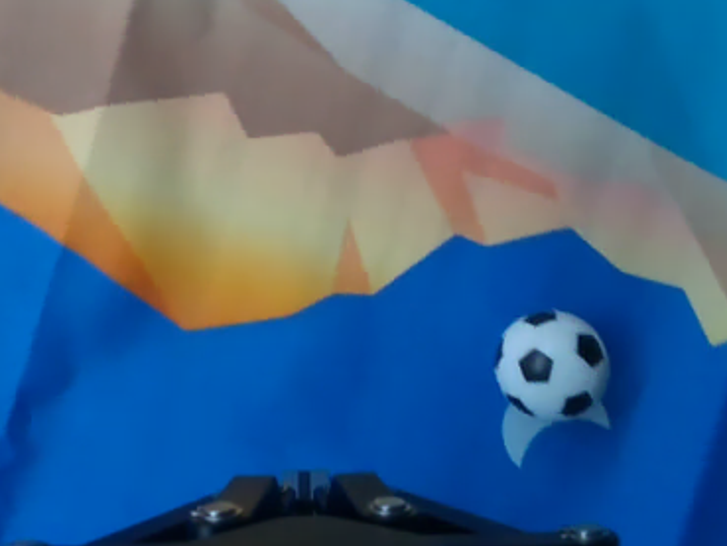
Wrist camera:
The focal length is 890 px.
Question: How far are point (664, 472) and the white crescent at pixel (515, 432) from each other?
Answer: 5.3 cm

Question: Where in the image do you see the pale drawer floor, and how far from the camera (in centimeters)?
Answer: I can't find the pale drawer floor in this picture.

